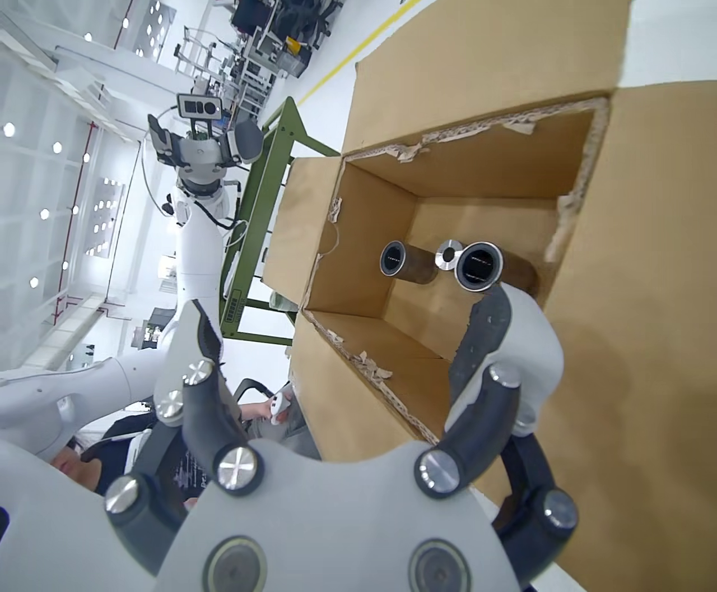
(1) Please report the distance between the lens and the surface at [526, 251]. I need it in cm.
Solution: 28 cm
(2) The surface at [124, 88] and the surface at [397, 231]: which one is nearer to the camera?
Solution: the surface at [397, 231]
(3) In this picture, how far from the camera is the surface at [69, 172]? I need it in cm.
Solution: 477 cm
